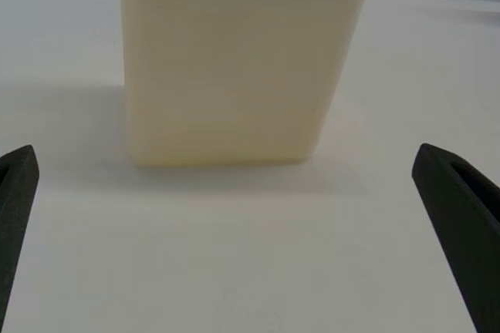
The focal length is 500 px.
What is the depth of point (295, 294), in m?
0.219
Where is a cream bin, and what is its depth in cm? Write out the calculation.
Location: (233, 38)
Edges: (122, 33), (353, 33)
Size in pixels = 353 - 122 = 231 px
Actual size ≈ 10.7 cm
Distance = focal length · actual size / size in pixels = 500 · 10.7 / 231 = 23.2 cm
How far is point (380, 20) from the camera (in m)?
0.464
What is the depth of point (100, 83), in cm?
34.6
